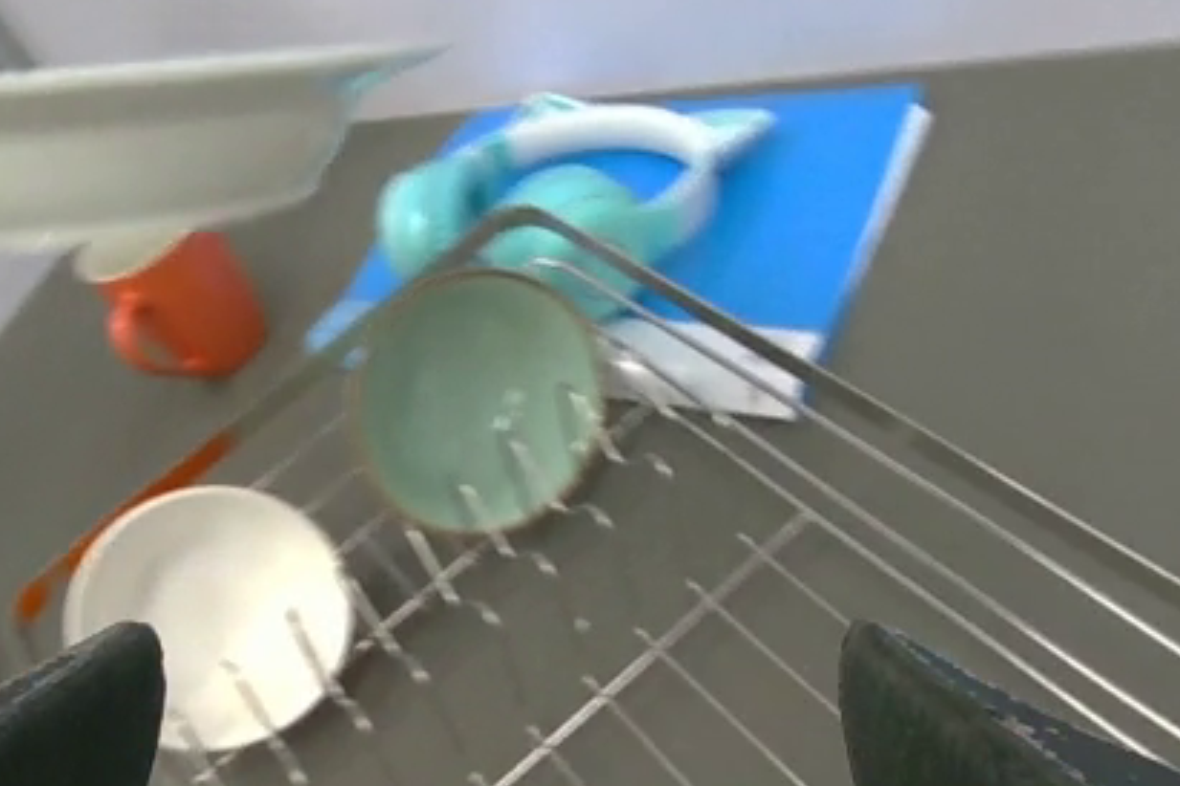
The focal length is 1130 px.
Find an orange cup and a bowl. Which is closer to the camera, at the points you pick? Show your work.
Orange cup: pixel (188, 314), depth: about 68.5 cm
Bowl: pixel (480, 371), depth: about 52.2 cm
Compare the depths: 52.2 < 68.5
Answer: bowl
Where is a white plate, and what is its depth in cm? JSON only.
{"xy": [33, 162], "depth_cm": 26.8}
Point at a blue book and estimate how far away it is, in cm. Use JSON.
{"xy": [779, 256], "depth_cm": 60.3}
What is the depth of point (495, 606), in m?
0.536
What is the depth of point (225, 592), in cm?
50.4
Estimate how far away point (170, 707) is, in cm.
48.6
